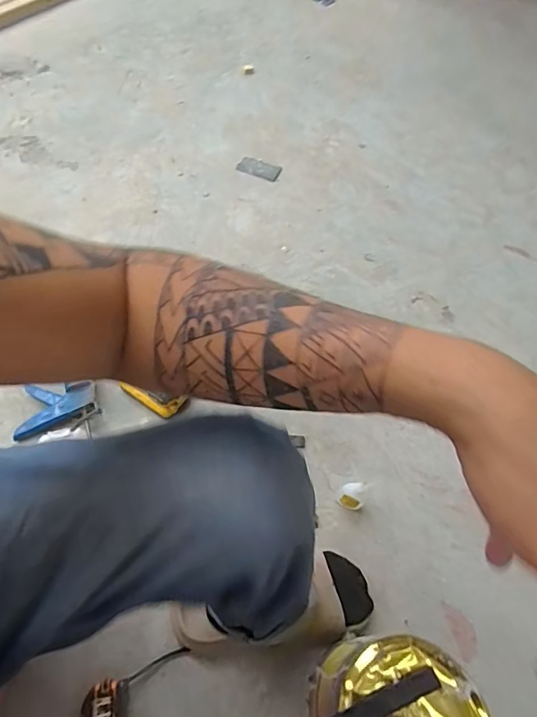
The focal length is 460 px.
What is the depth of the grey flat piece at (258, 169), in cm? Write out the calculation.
Opposite edges: (239, 162), (279, 176)
Real size: about 12.3 cm
Size in pixels = sqrt((279 - 239)^2 + (176 - 162)^2) = 42 px
Distance = focal length * real size / size in pixels = 460 * 12.3 / 42 = 134.7 cm
